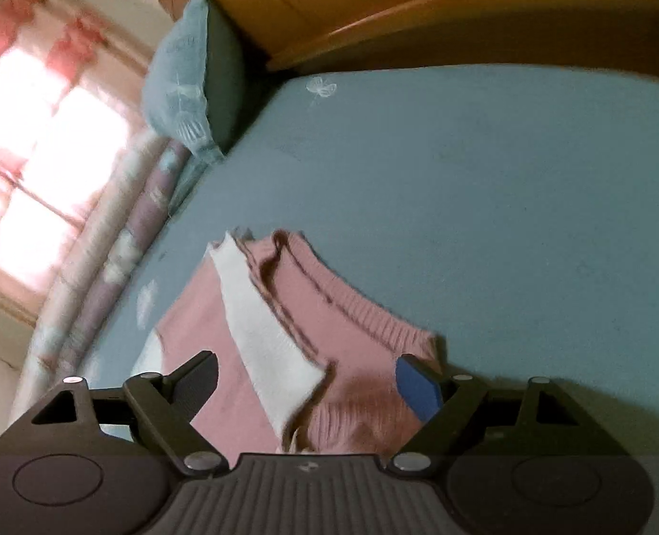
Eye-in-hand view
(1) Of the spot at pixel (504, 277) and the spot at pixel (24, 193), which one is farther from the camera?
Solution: The spot at pixel (24, 193).
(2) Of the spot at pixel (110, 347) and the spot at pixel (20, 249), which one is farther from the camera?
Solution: The spot at pixel (20, 249).
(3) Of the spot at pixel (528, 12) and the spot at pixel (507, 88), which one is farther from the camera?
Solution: The spot at pixel (507, 88).
